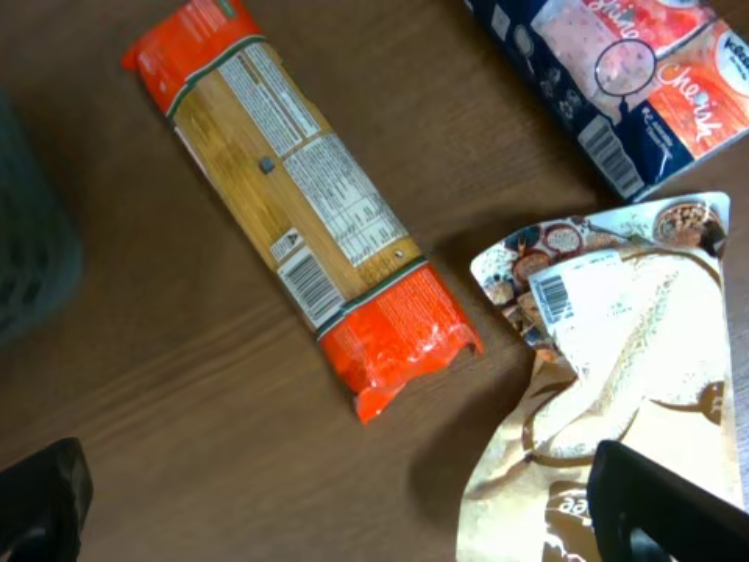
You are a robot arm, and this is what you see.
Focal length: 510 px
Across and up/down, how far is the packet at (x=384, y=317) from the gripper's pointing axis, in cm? Shift 2.4 cm right and 7.1 cm down.
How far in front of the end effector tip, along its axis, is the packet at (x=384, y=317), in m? 0.187 m more.
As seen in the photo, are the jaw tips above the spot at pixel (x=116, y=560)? Yes.
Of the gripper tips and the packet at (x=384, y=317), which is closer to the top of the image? The packet at (x=384, y=317) is nearer the top of the image than the gripper tips.
